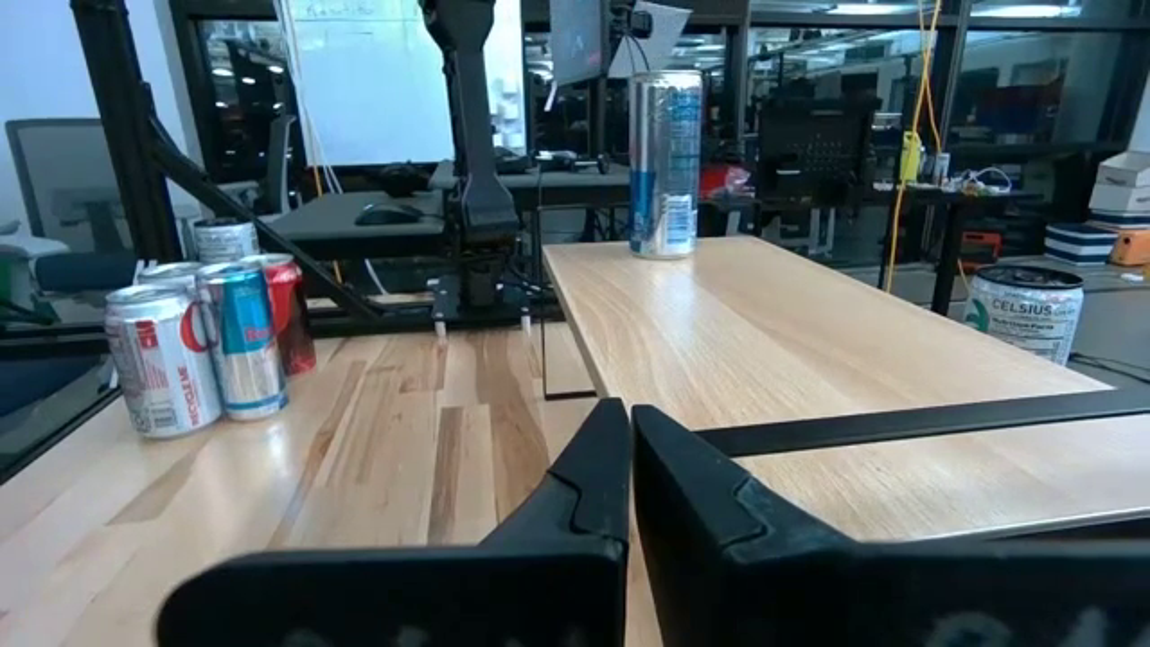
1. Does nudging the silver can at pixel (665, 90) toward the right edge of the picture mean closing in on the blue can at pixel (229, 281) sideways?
no
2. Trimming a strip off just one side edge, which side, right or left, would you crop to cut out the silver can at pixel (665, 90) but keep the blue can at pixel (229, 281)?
right
